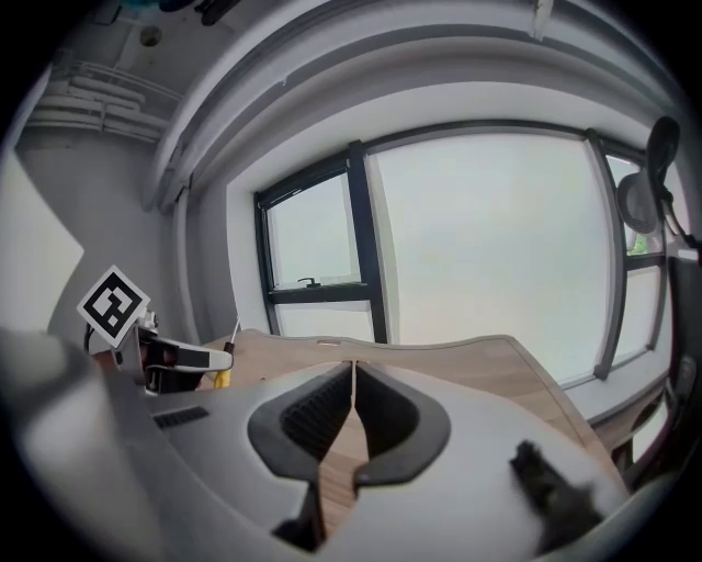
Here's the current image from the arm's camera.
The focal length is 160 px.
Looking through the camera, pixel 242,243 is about 43.2 inches away.
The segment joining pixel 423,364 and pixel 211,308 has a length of 67.2 inches.
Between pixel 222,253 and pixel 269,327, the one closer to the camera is pixel 222,253.
